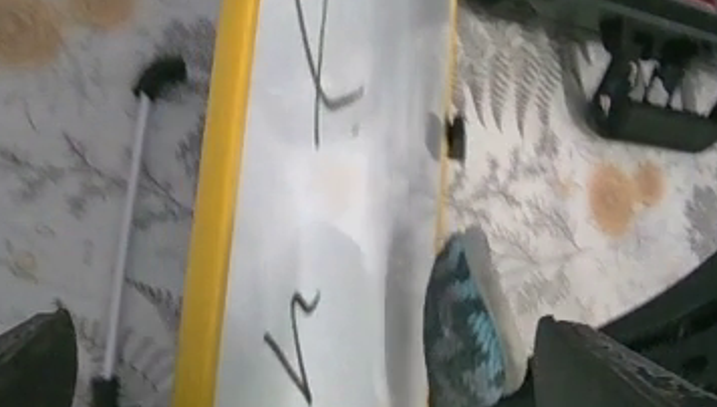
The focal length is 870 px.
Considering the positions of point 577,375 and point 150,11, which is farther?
point 150,11

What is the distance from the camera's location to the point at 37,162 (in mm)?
331

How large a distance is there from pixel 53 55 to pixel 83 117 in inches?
1.07

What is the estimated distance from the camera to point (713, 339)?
0.261m

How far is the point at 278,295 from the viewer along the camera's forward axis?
0.174m

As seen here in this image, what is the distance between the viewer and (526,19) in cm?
49.0

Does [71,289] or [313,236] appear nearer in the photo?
[313,236]

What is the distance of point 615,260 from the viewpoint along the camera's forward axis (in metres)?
0.538

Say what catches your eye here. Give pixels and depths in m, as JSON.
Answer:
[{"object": "thin rod", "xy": [125, 230], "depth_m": 0.348}]

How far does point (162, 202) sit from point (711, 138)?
1.269 ft

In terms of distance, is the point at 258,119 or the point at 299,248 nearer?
the point at 258,119

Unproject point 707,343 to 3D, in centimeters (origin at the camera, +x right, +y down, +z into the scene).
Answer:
(10.4, 4.2, 26.1)

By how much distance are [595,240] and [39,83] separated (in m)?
0.338

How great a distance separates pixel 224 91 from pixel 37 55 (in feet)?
0.705

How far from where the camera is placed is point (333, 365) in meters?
0.220

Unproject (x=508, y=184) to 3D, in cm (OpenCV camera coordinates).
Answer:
(8.3, -1.0, 49.1)

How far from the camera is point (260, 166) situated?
163 mm

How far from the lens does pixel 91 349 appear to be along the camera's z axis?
0.334m
